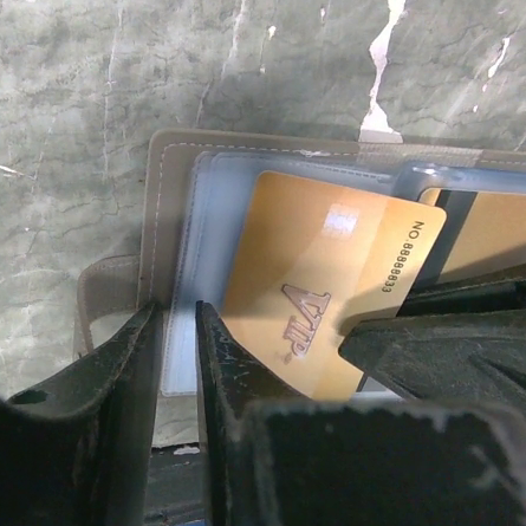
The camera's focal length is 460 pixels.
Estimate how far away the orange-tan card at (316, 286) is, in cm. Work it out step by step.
Actual size ≈ 5.4 cm
Opposite edges: (234, 264), (397, 308)
Apparent size = √((397 - 234)² + (308 - 264)²) = 169 px
Depth = focal length · actual size / apparent size = 460 · 5.4 / 169 = 14.7 cm
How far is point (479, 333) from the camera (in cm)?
11.9
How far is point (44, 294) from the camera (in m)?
0.14
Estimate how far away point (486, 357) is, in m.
0.12
